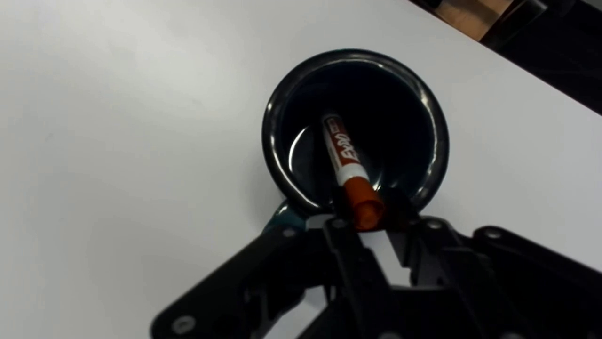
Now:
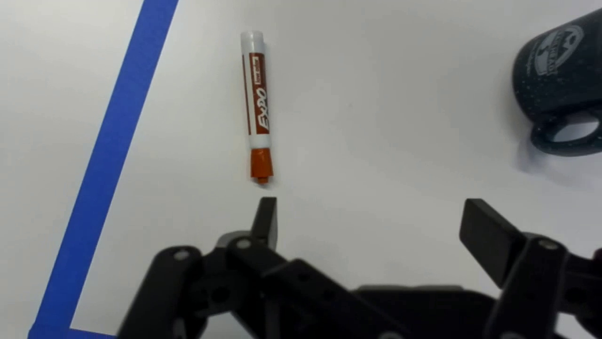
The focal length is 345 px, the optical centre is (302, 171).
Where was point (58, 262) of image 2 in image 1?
out of view
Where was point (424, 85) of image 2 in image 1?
[153, 128]
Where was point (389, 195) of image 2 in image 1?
[61, 244]
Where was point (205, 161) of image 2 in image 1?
out of view
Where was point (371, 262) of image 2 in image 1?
[4, 322]
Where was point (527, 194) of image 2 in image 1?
hidden
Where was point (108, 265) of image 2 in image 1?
out of view
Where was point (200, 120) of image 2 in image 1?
out of view
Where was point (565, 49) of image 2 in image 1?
hidden
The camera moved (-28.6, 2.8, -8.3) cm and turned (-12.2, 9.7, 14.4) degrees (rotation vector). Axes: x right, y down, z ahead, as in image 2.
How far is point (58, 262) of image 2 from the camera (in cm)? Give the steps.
In image 1: out of view, so can't triangulate
Depth by eye ≈ 25.8 cm
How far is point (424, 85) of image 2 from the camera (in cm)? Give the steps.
In image 1: (153, 128)
Lens distortion: small
With the camera's turn undone = (153, 128) rotated by (12.2, -9.7, -14.4) degrees = (53, 96)
Disparity in x = 53 - 424 = -371 px
Pixels from centre = 53 - 302 = -249 px
Depth = (focal length · move right - pixels from centre · move ahead) / disparity = (345 · (-28.6) - (-249) · (-8.3)) / (-371) = (-9867 - 2066.7) / (-371) = -11933.7 / (-371) = 32.2 cm
